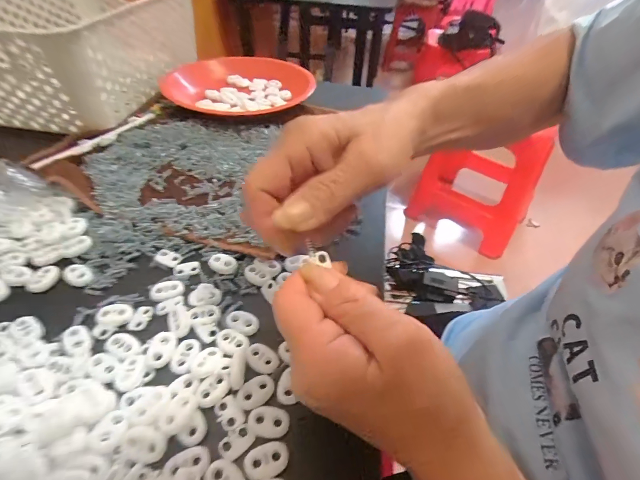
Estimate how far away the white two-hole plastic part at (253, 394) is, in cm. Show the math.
Opposite edges: (238, 404), (273, 381)
Actual span: about 2.5 cm
Apparent span = sqrt((273 - 238)^2 + (404 - 381)^2) = 42 px
Focal length: about 350 px
Depth = focal length * actual span / apparent span = 350 * 2.5 / 42 = 20.8 cm
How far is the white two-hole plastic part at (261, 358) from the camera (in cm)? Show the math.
Opposite edges: (246, 358), (279, 358)
Actual span: about 2.1 cm
Apparent span = 279 - 246 = 33 px
Depth = focal length * actual span / apparent span = 350 * 2.1 / 33 = 22.3 cm
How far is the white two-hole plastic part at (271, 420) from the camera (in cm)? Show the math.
Opposite edges: (247, 422), (289, 422)
Actual span: about 2.3 cm
Apparent span = 289 - 247 = 42 px
Depth = focal length * actual span / apparent span = 350 * 2.3 / 42 = 19.2 cm
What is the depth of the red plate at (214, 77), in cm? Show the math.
Opposite edges: (158, 86), (315, 86)
Actual span: about 21.3 cm
Apparent span = 315 - 158 = 157 px
Depth = focal length * actual span / apparent span = 350 * 21.3 / 157 = 47.5 cm
